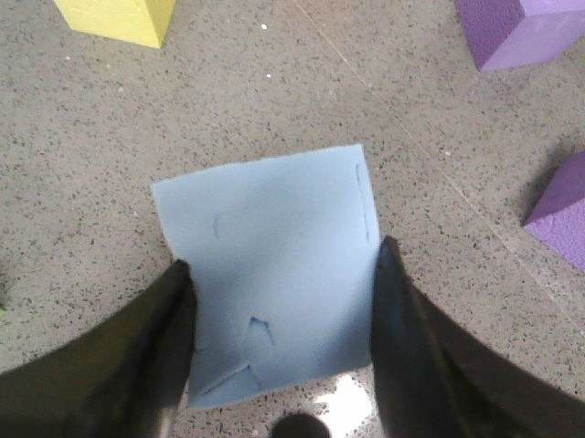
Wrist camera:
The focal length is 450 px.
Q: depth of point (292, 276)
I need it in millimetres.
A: 118 millimetres.
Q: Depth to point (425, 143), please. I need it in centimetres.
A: Roughly 30.7 centimetres from the viewpoint.
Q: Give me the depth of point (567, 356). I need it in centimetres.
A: Somewhere near 27.2 centimetres.
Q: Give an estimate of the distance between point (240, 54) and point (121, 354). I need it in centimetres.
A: About 27.3 centimetres, straight-line.
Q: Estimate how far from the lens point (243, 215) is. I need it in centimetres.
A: Roughly 11.7 centimetres from the viewpoint.
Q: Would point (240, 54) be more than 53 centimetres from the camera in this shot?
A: No.
